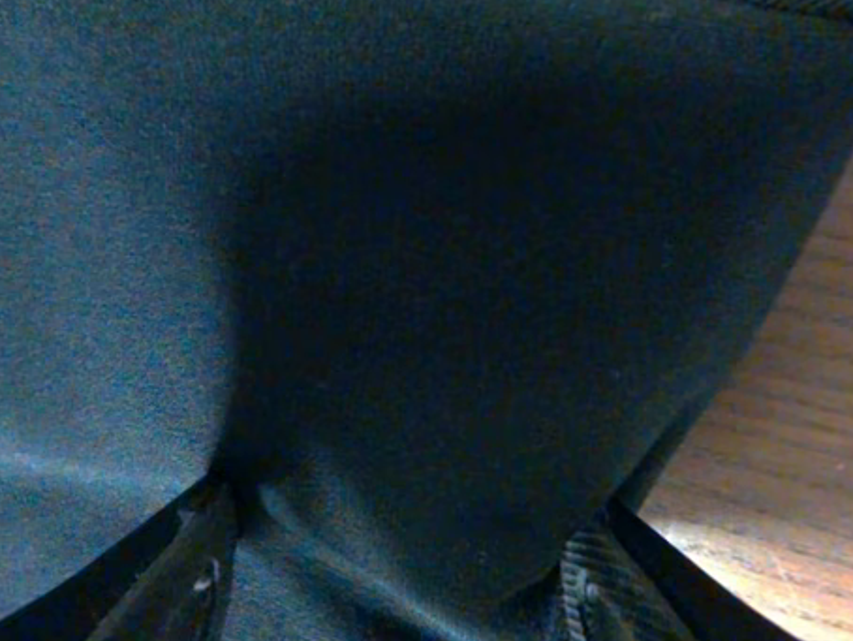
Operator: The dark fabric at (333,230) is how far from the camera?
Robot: Approx. 84 millimetres.
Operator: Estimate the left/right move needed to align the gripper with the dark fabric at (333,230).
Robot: Left 9 millimetres.
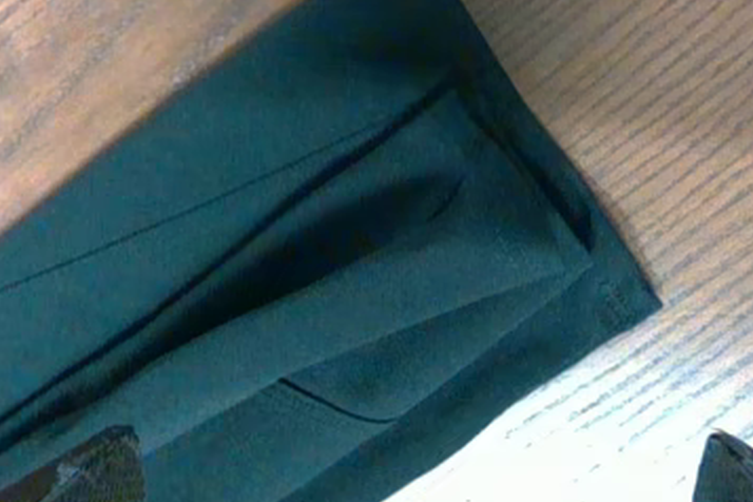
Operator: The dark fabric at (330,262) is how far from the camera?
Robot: Approx. 207 millimetres.
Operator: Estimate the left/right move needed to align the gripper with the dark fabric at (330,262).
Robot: Left 28 millimetres.
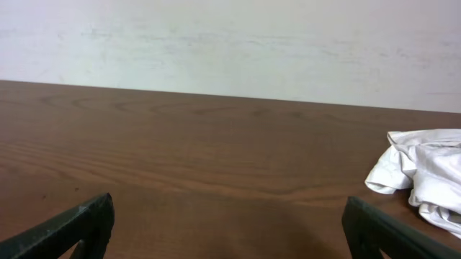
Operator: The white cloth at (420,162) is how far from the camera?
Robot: Approx. 323 millimetres.
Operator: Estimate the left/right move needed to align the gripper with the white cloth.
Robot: Right 266 millimetres.
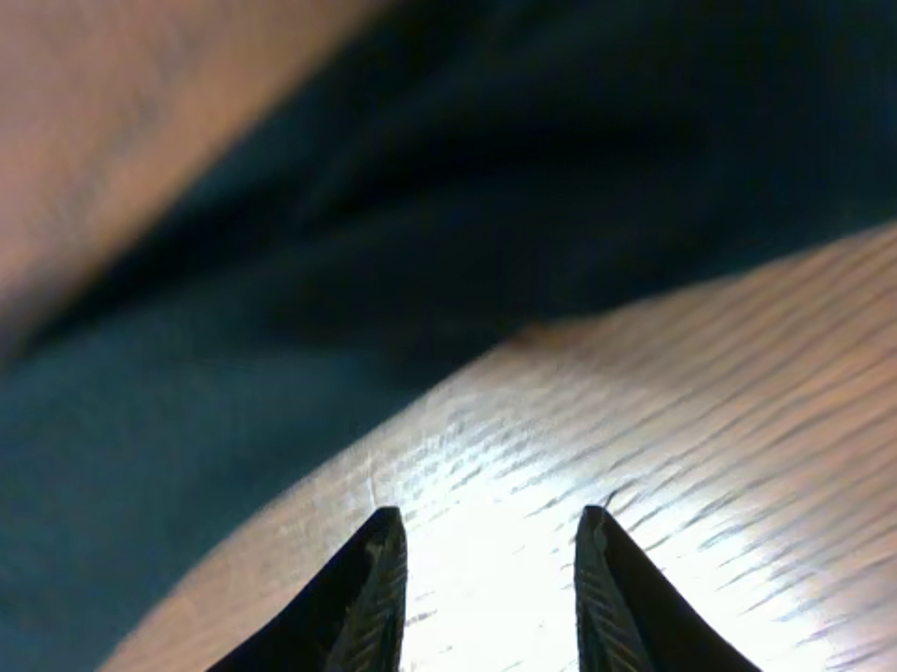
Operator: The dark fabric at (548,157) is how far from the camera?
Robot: Approx. 122 millimetres.
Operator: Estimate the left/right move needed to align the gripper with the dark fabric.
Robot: Right 11 millimetres.
